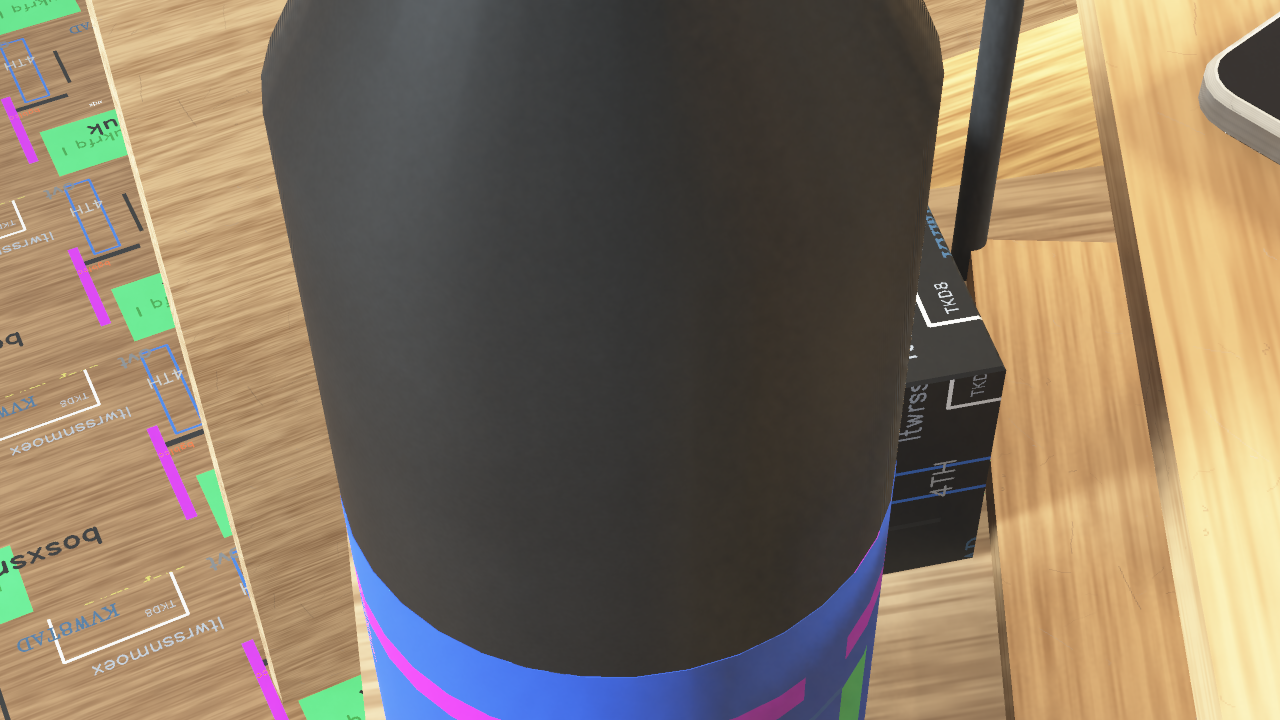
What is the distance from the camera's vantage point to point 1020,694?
44.4 centimetres

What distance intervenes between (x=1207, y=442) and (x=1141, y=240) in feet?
0.143

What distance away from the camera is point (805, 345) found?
24.0cm

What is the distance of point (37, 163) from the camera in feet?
5.058

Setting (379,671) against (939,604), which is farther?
(939,604)

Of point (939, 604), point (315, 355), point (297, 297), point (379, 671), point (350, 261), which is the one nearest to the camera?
point (350, 261)

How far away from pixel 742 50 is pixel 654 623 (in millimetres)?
89

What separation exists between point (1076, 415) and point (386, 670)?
243mm

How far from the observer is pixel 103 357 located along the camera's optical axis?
139.7 cm

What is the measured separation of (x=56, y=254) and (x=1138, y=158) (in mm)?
1253

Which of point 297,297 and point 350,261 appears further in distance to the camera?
point 297,297

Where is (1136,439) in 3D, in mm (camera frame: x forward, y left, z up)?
(495, -126, -20)

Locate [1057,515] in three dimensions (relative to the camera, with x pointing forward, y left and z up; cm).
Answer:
(47.9, -10.3, -3.8)

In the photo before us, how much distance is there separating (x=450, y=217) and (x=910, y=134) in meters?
0.057

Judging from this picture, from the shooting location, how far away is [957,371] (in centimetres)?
43.3

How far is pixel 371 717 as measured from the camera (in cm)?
45.7

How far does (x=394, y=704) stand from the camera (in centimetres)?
32.3

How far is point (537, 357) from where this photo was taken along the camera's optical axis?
0.231 metres

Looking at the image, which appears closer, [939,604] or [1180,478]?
[1180,478]

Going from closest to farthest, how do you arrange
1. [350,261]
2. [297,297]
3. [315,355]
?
[350,261], [315,355], [297,297]

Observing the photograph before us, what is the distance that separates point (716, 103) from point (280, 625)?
968mm

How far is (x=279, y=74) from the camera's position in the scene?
0.242 m

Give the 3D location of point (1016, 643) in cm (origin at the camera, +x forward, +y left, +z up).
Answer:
(45.4, -8.8, -6.6)
